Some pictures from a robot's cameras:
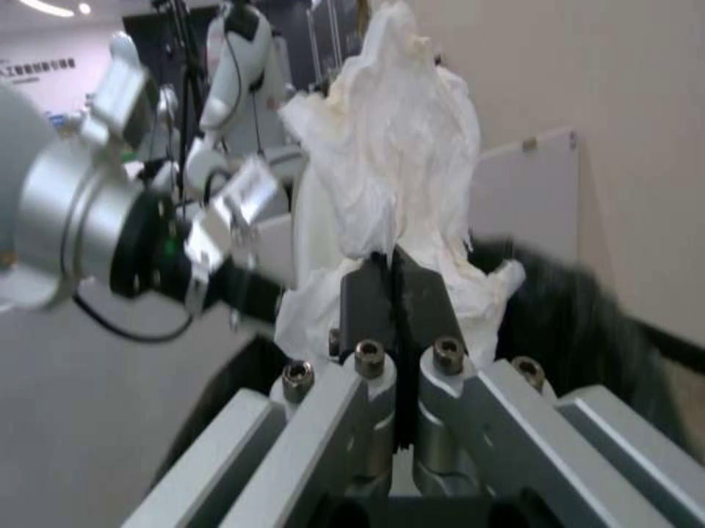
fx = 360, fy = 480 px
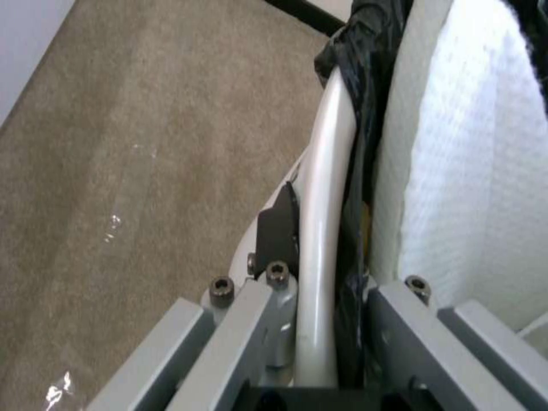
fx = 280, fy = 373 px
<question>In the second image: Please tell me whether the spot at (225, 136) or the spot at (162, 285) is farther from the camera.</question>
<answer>spot at (225, 136)</answer>
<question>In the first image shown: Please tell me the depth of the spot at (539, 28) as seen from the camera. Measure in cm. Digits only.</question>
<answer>98.3</answer>
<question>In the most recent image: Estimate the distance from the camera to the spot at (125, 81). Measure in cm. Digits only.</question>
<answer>60.7</answer>
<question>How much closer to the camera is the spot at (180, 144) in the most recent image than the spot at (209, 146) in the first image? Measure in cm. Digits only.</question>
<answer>30.9</answer>
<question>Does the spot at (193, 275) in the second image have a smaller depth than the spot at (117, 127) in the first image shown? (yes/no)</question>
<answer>No.</answer>
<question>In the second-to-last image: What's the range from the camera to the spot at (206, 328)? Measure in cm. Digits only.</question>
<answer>66.2</answer>
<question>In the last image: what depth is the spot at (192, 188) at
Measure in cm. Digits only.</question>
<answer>57.6</answer>
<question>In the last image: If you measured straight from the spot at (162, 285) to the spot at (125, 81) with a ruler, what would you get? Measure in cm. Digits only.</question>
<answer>35.3</answer>
